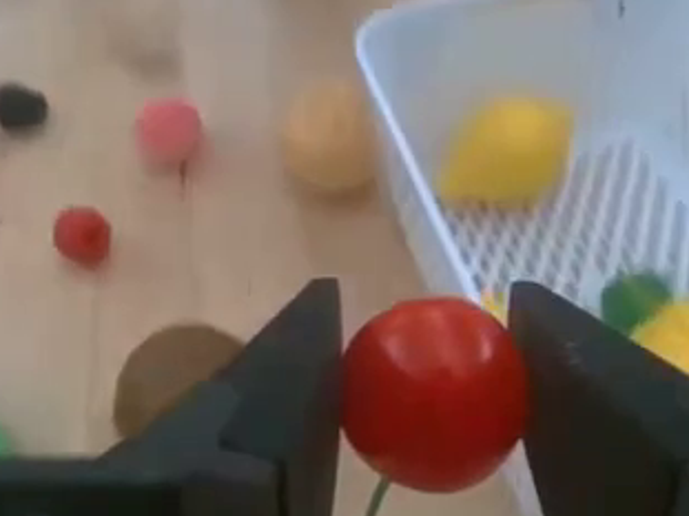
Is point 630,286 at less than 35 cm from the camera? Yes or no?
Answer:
Yes.
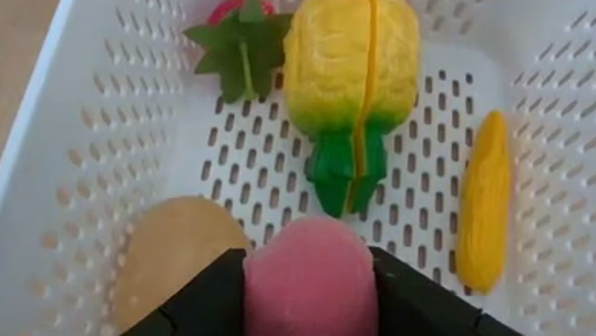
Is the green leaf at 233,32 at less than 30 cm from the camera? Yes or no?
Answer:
Yes.
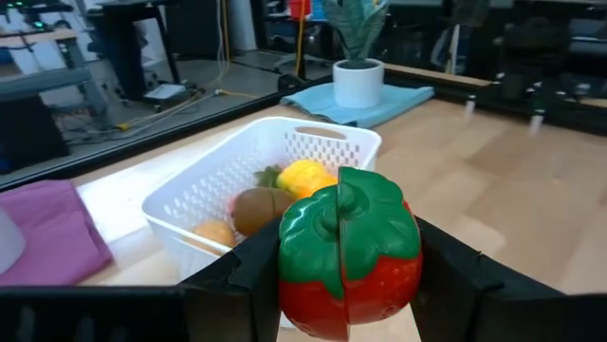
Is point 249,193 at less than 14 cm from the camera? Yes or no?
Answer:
No.
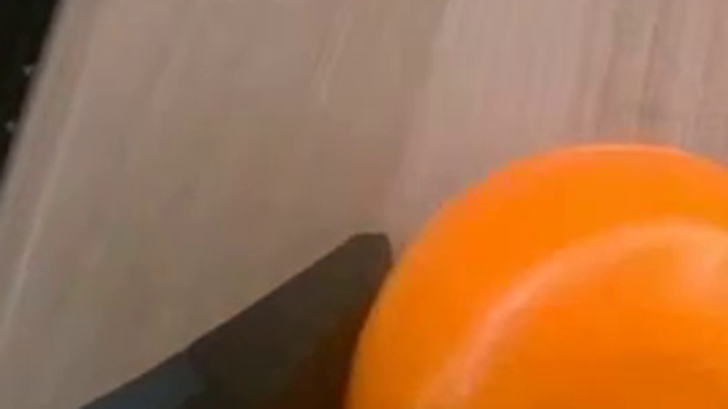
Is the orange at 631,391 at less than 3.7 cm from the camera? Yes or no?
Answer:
No.
